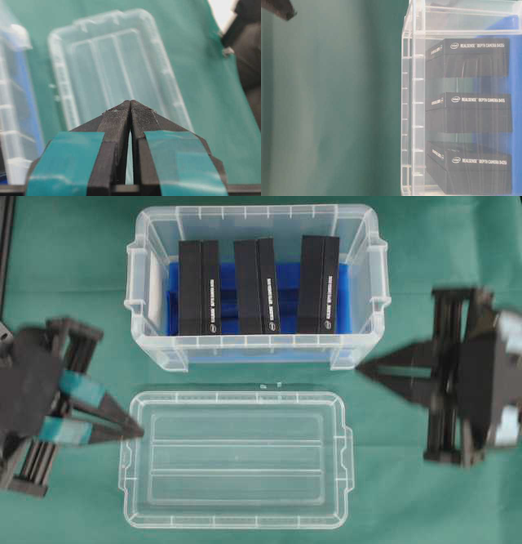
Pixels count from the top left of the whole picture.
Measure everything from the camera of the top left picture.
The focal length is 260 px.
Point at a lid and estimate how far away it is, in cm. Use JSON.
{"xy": [114, 69], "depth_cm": 46.7}
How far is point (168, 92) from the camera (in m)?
0.451
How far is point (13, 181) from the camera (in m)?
0.275
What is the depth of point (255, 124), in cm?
44.8
